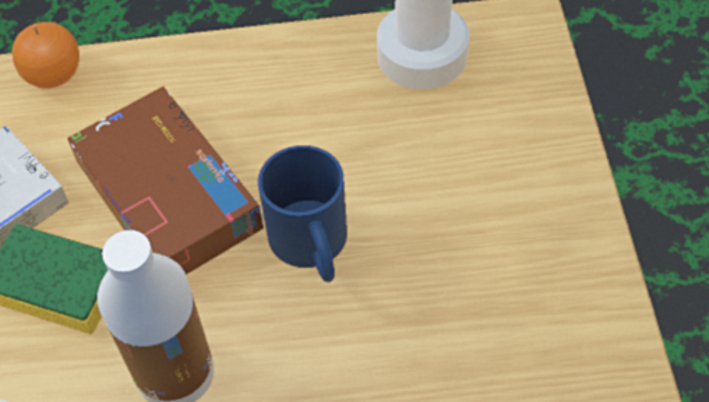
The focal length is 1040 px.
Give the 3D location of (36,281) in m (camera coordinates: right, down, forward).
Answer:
(-0.251, 0.064, 0.804)

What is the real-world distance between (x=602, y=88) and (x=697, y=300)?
414 millimetres

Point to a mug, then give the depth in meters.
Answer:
[303, 191], 0.860 meters

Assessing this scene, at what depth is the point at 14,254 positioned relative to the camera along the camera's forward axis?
818mm

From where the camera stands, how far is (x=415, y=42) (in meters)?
0.91

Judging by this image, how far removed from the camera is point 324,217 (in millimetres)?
787

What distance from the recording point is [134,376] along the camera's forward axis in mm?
739

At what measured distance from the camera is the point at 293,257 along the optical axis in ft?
2.71

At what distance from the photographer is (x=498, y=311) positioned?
0.81 meters

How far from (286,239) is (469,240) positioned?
0.15 meters

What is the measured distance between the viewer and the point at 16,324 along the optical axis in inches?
32.11

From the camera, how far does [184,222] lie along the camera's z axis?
823mm

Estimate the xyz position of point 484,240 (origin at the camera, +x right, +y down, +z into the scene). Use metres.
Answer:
(0.105, 0.032, 0.849)
